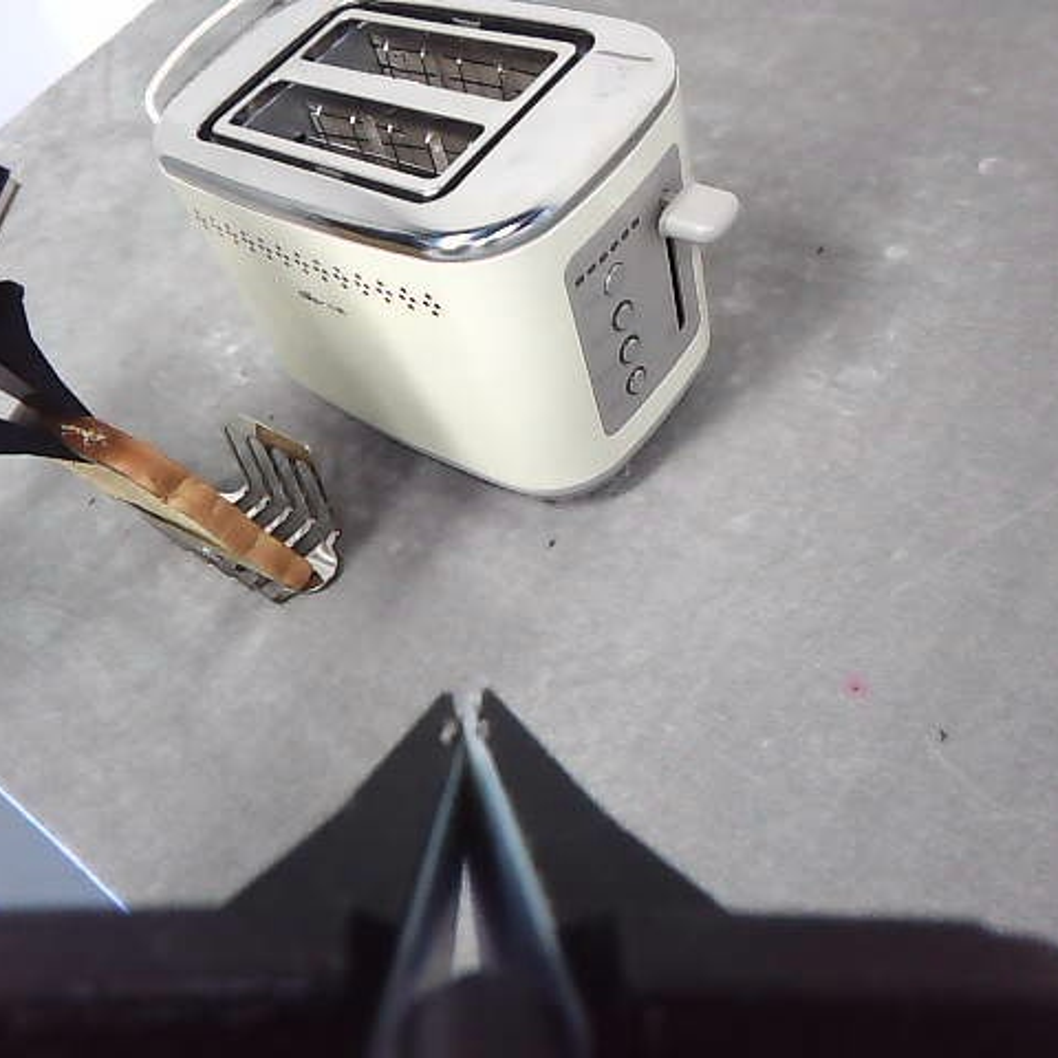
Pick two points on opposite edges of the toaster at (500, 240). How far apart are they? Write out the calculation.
Actual size ≈ 26.2 cm
Edges: (161, 168), (702, 283)
Apparent size = sqrt((702 - 161)^2 + (283 - 168)^2) = 553 px
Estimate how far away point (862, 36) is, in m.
0.662
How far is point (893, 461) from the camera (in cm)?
47.1
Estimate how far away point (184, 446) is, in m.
0.619
